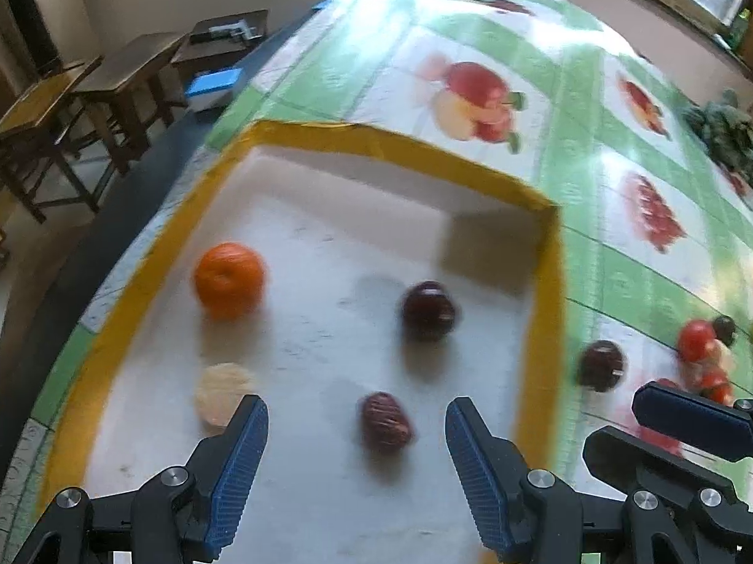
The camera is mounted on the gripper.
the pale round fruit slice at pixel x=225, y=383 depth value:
16 cm
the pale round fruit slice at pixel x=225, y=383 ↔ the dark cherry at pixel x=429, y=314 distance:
10 cm
